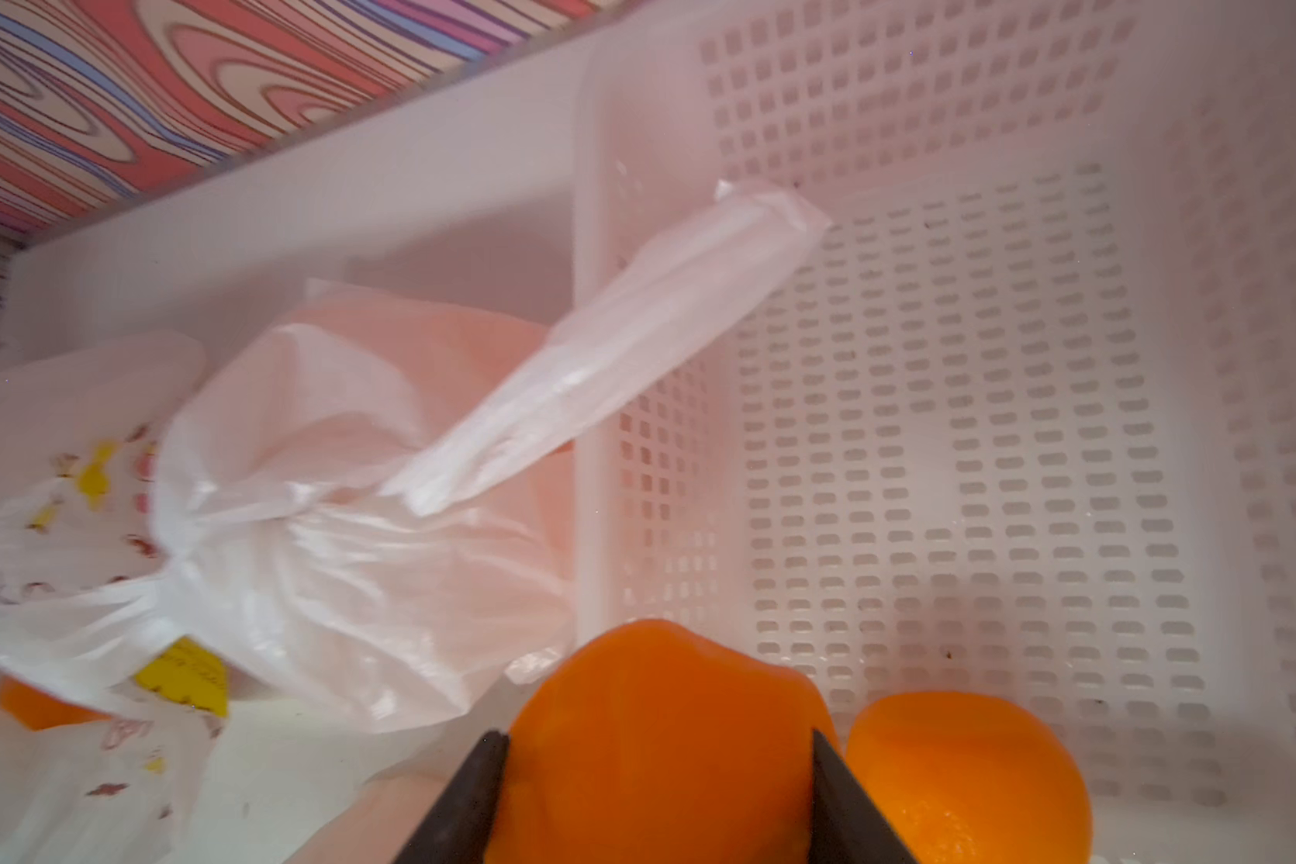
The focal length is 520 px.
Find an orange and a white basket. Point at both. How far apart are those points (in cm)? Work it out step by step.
Orange: at (656, 796), depth ≈ 7.5 cm
White basket: at (1034, 463), depth ≈ 23.4 cm
Difference across the image ≈ 18.0 cm
Depth difference = 23.4 − 7.5 = 15.9 cm
Total distance = √(difference across the image² + depth difference²) = √(18.0² + 15.9²) = 24.0 cm
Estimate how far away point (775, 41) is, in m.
0.22
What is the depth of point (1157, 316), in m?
0.23
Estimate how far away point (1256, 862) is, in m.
0.19
